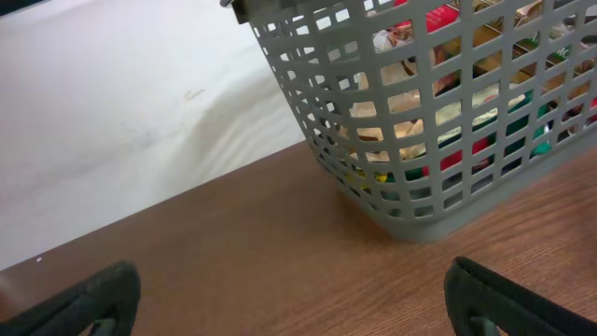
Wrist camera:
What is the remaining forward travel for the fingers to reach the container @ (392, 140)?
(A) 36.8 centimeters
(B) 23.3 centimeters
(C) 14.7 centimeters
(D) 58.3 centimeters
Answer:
(C) 14.7 centimeters
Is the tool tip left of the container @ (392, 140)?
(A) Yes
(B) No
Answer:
(A) Yes
